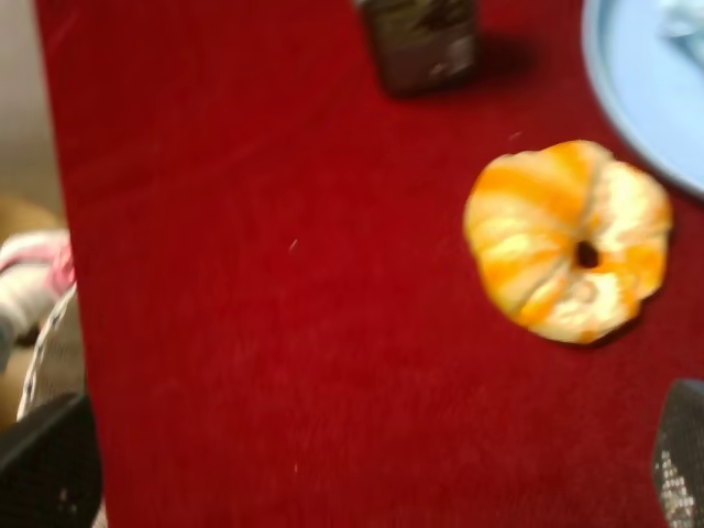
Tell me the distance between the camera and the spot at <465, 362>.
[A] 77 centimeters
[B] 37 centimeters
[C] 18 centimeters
B
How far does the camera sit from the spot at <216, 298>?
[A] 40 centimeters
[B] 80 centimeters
A
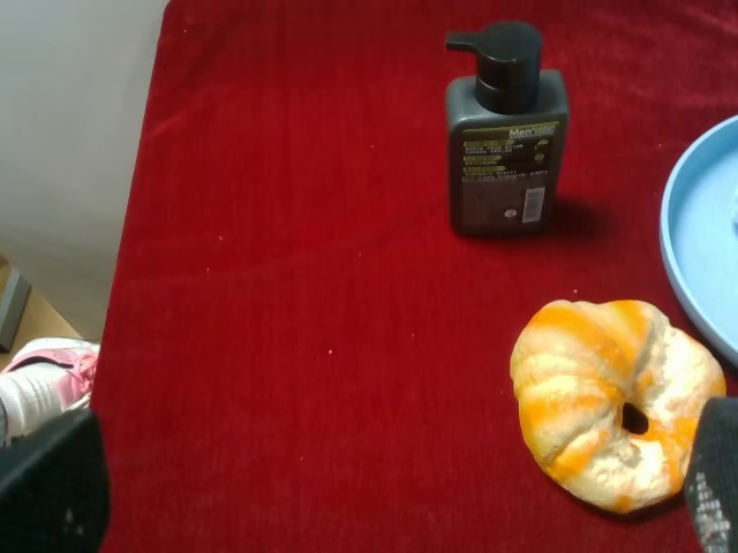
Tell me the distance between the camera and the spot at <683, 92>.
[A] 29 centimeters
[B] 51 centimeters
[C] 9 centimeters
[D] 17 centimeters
B
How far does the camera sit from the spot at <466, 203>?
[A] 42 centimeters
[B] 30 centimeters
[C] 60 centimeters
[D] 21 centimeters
A
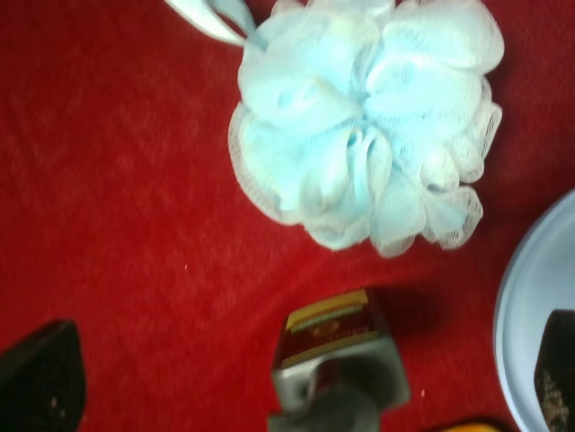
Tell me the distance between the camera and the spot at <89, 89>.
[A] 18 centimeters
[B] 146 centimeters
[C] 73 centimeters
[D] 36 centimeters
D
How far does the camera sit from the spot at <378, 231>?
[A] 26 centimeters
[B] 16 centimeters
A
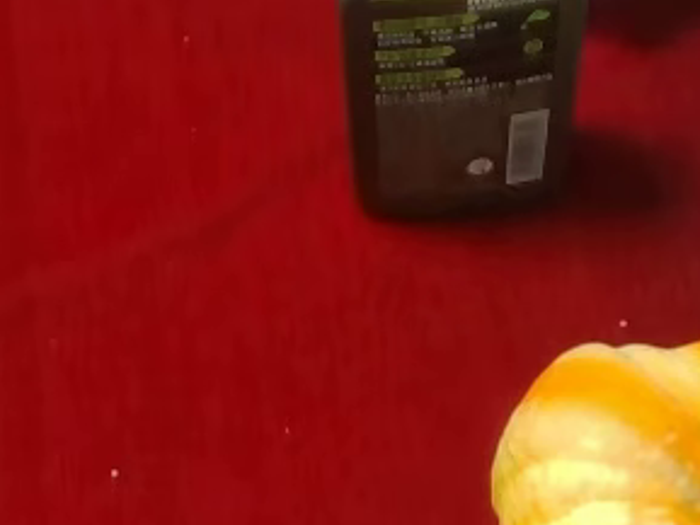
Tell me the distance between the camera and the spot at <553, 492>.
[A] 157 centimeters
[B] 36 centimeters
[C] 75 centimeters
B
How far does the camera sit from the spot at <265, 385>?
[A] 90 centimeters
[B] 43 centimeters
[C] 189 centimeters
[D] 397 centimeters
B
